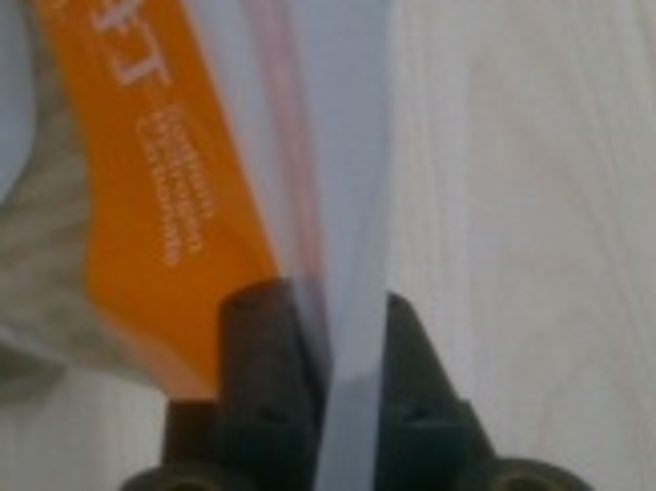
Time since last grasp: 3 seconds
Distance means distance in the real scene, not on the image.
Now find how far the spot at pixel (291,175) is from the spot at pixel (637,436). -> 17 centimeters.
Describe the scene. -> A dark gripper reaches in from the bottom, with the edge of a translucent plastic bag between its fingers. An orange packet with pale lettering is at the left, next to the plastic. The surface behind them is pale and has a wood grain.
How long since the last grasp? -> It has been 3 seconds since the last grasp.
What's the distance from my viewpoint to the bag seen at (183,70)? -> 9 centimeters.
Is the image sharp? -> No, the image is blurry and looks low in resolution.
Please give distance of the bag seen at (183,70) from the spot at pixel (484,247). -> 16 centimeters.
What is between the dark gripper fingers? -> The edge of a translucent plastic bag
If I'm looking through this camera, how far away is the spot at pixel (251,46)? -> 9 centimeters.
